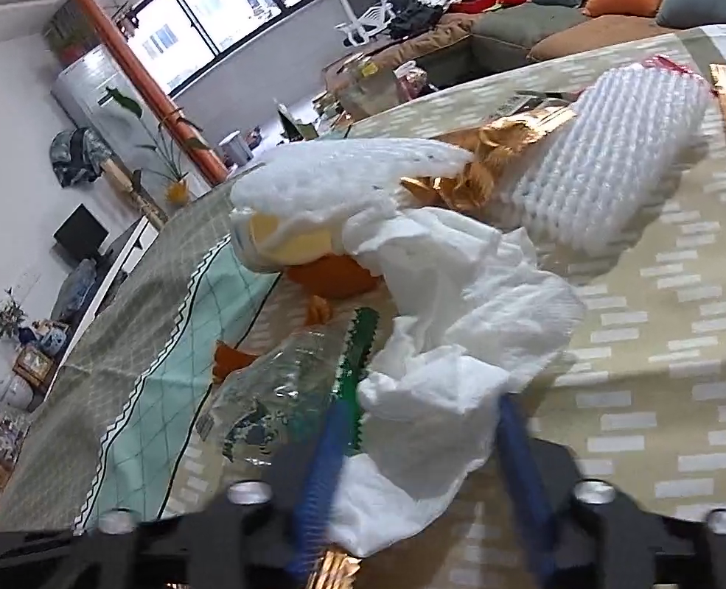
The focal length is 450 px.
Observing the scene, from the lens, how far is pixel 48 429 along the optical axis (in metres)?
0.31

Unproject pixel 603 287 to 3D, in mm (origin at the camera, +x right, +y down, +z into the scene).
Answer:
(82, -2, 140)

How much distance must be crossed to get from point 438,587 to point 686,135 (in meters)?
0.19

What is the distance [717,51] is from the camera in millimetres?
187

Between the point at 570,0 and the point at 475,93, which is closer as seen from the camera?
the point at 475,93

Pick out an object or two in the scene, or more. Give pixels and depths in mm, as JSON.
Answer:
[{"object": "crumpled white paper towel", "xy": [469, 330], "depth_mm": 124}, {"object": "white bubble-wrap pouch", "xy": [609, 154], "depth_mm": 154}]

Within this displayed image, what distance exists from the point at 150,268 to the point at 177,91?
4.75 metres

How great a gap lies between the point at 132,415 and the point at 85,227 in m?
2.88

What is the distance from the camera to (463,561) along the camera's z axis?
0.343 feet

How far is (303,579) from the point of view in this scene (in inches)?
2.67

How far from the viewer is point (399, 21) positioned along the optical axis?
2471 mm

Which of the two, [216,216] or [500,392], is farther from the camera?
[216,216]

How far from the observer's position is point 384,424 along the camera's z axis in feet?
0.38

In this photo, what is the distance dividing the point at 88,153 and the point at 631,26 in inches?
125.61

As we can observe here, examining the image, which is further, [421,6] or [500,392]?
[421,6]

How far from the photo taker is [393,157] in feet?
0.60

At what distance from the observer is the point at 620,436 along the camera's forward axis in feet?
0.34

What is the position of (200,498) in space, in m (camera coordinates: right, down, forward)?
(-0.073, 0.088, 0.174)
